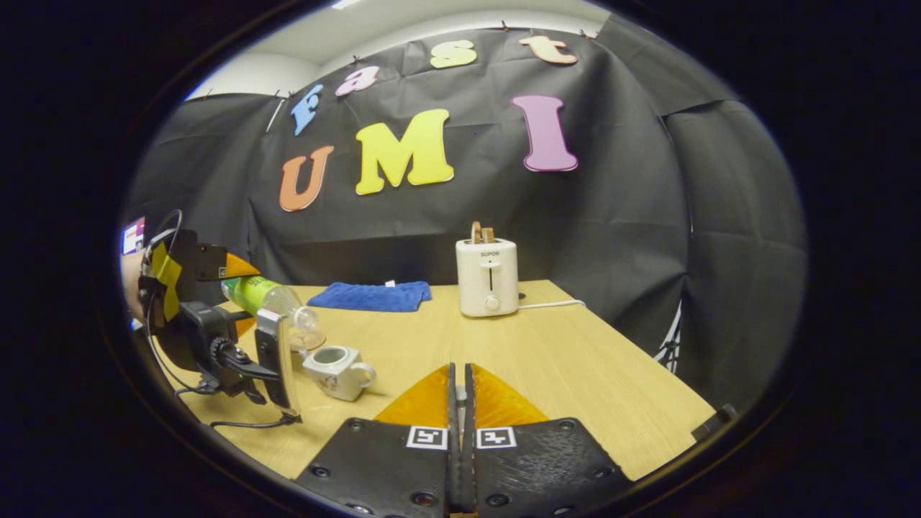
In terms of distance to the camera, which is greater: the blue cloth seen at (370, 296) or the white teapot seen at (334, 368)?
My answer is the blue cloth.

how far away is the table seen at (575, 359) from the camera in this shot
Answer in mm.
292 millimetres from the camera.

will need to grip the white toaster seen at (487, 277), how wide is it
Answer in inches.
4.8 inches wide.

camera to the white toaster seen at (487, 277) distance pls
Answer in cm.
Somewhere near 47.1 centimetres.

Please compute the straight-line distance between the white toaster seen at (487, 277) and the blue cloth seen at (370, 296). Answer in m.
~0.356 metres

